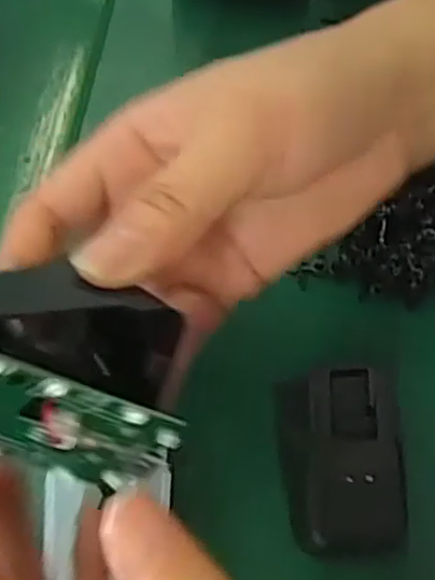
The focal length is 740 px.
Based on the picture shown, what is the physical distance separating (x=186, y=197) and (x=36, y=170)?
17.4 cm

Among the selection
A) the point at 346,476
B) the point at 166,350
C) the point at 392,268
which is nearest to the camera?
the point at 166,350

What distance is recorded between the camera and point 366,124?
0.22m

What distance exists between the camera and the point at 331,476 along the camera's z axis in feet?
0.87

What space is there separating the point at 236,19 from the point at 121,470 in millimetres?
266

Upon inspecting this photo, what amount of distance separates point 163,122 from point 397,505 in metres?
0.16

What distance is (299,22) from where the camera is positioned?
37.9 cm

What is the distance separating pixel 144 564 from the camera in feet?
0.50

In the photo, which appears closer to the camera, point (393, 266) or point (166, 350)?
point (166, 350)

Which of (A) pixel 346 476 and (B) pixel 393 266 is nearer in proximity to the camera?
(A) pixel 346 476

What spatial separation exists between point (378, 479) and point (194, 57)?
233 mm

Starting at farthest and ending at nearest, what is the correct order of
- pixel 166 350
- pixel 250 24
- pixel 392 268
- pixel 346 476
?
pixel 250 24 → pixel 392 268 → pixel 346 476 → pixel 166 350

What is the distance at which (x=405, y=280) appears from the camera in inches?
12.75

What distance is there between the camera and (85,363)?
185mm

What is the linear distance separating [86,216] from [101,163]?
0.02 m

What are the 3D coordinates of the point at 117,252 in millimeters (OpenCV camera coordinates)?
(-25, -9, 180)

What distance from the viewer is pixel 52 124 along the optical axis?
354 mm

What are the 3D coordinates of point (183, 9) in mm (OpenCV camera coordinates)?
(-18, -147, 379)

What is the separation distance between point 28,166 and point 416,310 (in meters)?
0.19

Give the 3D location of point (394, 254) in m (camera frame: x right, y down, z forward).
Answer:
(0.076, -0.016, 0.325)

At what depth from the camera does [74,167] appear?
211mm

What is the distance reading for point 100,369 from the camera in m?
0.19
